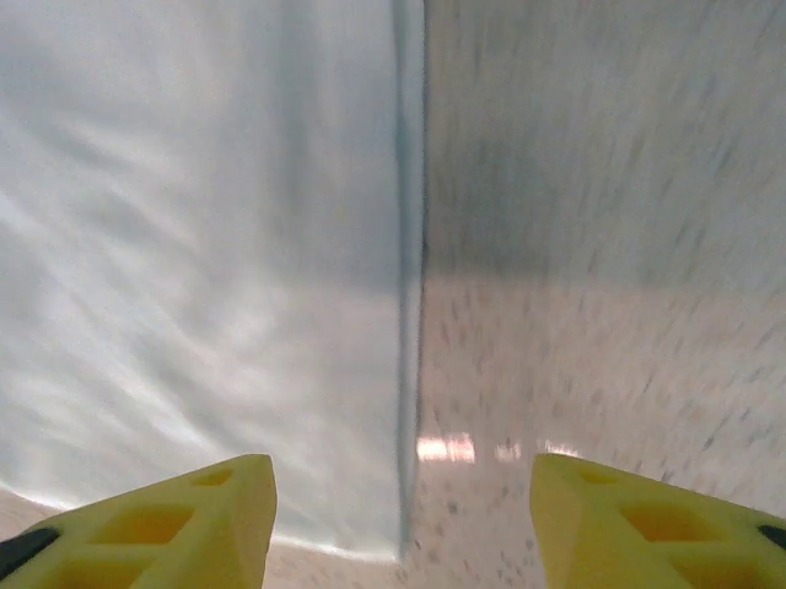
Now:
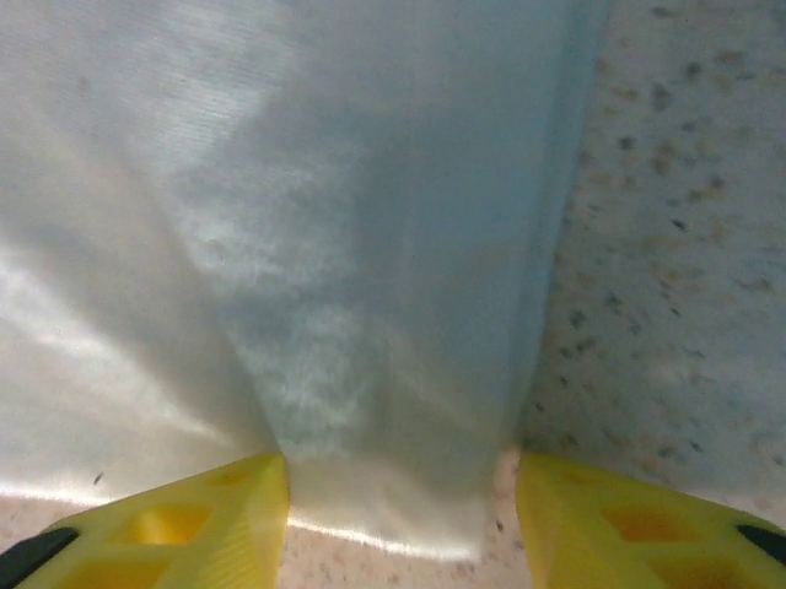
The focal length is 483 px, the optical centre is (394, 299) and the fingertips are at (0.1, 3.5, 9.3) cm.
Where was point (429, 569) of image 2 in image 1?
[375, 575]
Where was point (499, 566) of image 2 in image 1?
[421, 575]
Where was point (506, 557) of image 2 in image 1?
[425, 568]
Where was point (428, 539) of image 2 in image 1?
[373, 551]
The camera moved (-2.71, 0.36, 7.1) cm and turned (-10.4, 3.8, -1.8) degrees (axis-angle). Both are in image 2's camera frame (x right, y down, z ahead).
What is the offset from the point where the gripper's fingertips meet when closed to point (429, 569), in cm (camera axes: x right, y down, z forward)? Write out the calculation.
In image 1: (375, 575)
Lens distortion: small
Without the rotation = (375, 575) rotated by (10.4, -3.8, 1.8) degrees = (339, 468)
Disparity in y = 468 - 569 = -101 px
Pixels from centre = 468 - 299 = 169 px
Depth = (focal length * move down - pixels from centre * move ahead) / disparity = (483 * 0.36 - 169 * 7.1) / (-101) = (173.88 - 1199.9) / (-101) = -1026.02 / (-101) = 10.2 cm
Right of the camera = (x - centre x) * depth / focal length = (429 - 394) * 10.2 / 483 = 0.7 cm
Down from the camera = (y - centre y) * depth / focal length = (569 - 299) * 10.2 / 483 = 5.7 cm
Offset = (right, down, depth) - fingertips = (0.7, 5.7, 10.2) - (0.1, 3.5, 9.3) = (0.6, 2.2, 0.9) cm
Between the fingers? no
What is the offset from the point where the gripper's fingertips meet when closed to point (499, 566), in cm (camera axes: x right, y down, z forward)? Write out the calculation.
In image 1: (421, 575)
Lens distortion: small
Without the rotation = (421, 575) rotated by (10.4, -3.8, 1.8) degrees = (381, 469)
Disparity in x = 381 - 499 = -118 px
Pixels from centre = 381 - 394 = -13 px
Depth = (focal length * move right - pixels from centre * move ahead) / disparity = (483 * (-2.71) - (-13) * 7.1) / (-118) = (-1308.93 - (-92.3)) / (-118) = -1216.63 / (-118) = 10.3 cm
Right of the camera = (x - centre x) * depth / focal length = (499 - 394) * 10.3 / 483 = 2.2 cm
Down from the camera = (y - centre y) * depth / focal length = (566 - 299) * 10.3 / 483 = 5.7 cm
Offset = (right, down, depth) - fingertips = (2.2, 5.7, 10.3) - (0.1, 3.5, 9.3) = (2.1, 2.2, 1.0) cm
Between the fingers? no
